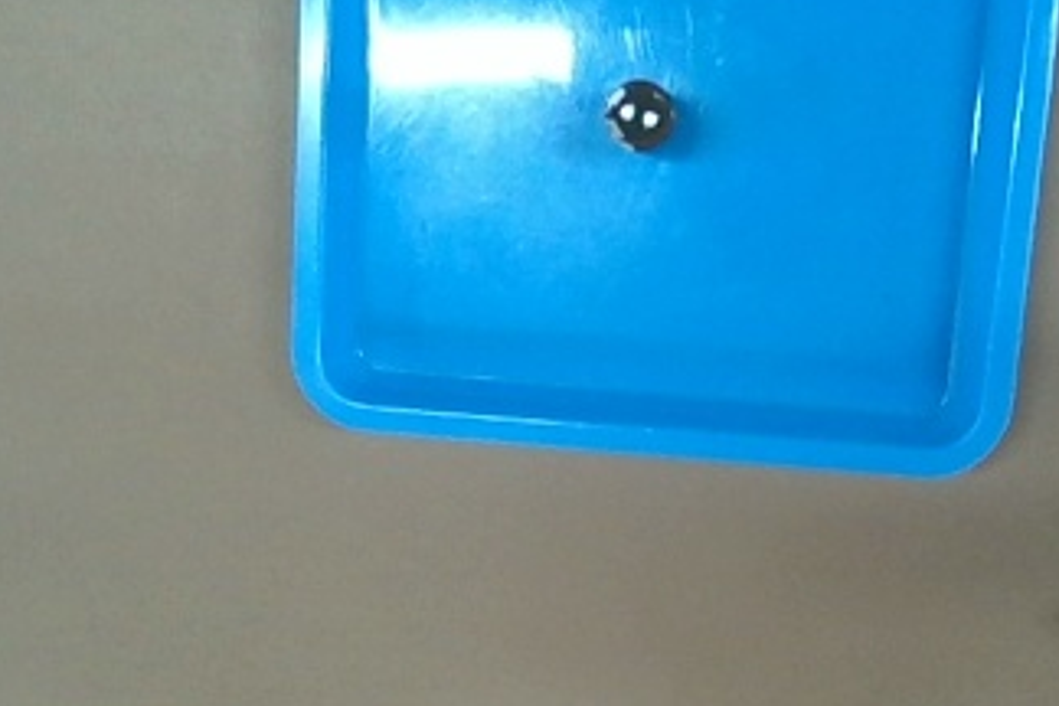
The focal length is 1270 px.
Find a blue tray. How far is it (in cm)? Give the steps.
Position in the image: (786, 285)
Edges: (299, 128), (1039, 183)
Size in pixels = √((1039 - 299)² + (183 - 128)²) = 742 px
Physical size ≈ 33.6 cm
Distance from the camera = focal length × physical size / size in pixels = 1270 × 33.6 / 742 = 57.5 cm
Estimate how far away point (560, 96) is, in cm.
59.2
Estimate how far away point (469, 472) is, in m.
0.627
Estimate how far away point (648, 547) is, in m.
0.631
